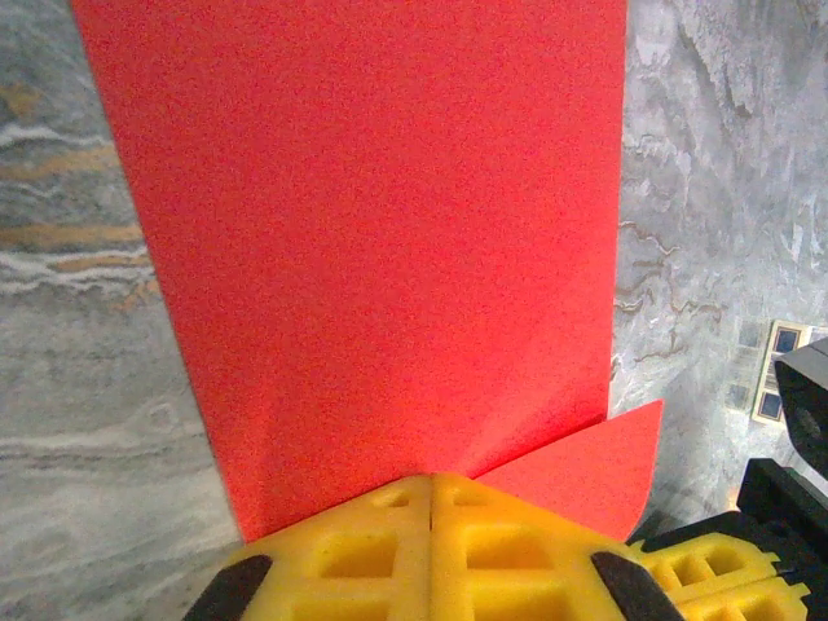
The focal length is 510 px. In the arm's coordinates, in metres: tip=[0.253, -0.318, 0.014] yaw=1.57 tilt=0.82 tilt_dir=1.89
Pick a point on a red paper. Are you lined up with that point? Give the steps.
Red paper: at (375, 184)
Where the gripper would land if lowered straight down: (420, 498)
Error right in the image ≈ -0.010 m
Error up in the image ≈ 0.057 m
Image right, in the arm's axes = (cos(yaw), sin(yaw)) = (cos(1.57), sin(1.57)) = (0.001, 1.000)
Image up, in the arm's axes = (-sin(yaw), cos(yaw)) = (-1.000, 0.001)
Move = error right × image right + error up × image up = -0.010 × (0.001, 1.000) + 0.057 × (-1.000, 0.001) = (-0.057, -0.010) m
Target = tip + move = (0.253, -0.318) + (-0.057, -0.010) = (0.196, -0.328) m
Length of the move = √((-0.057)² + (-0.010)²) = 0.058 m
Lined up (within 0.02 m)? 0.058 ≥ 0.02, so no
